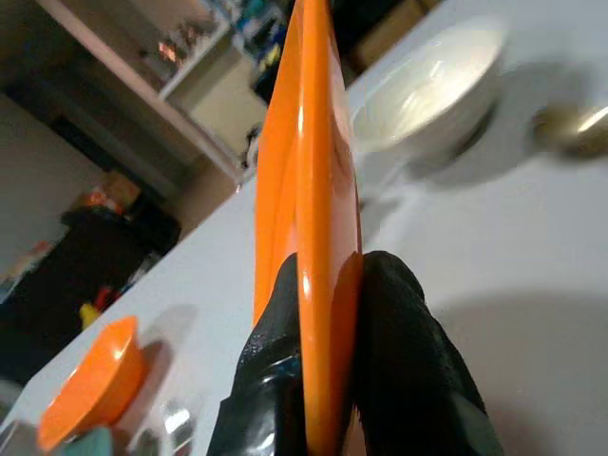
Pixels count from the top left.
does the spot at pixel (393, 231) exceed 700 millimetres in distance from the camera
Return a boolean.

False

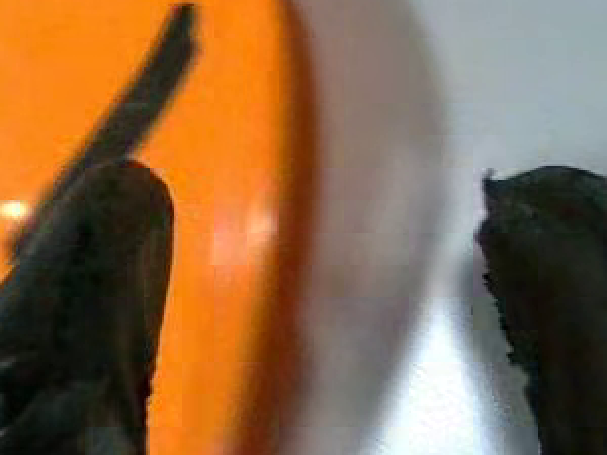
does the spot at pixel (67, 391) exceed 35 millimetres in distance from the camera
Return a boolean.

True

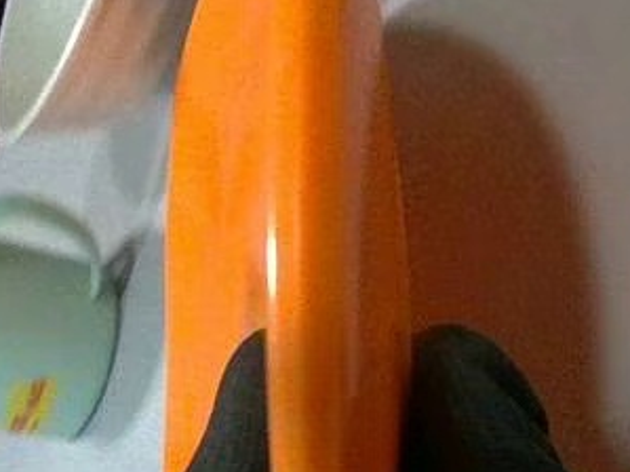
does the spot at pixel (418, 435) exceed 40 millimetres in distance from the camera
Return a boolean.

True

